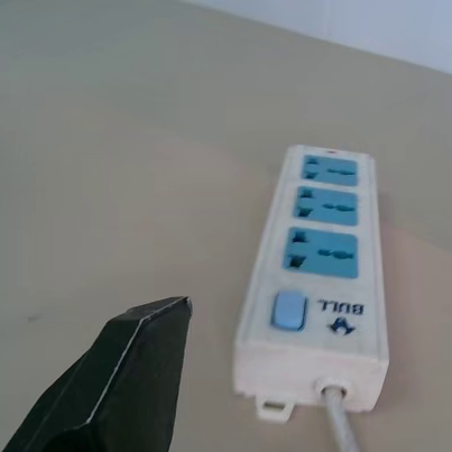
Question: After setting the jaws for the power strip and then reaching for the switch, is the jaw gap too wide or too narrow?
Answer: Too wide.

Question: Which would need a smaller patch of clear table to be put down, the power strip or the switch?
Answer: The switch.

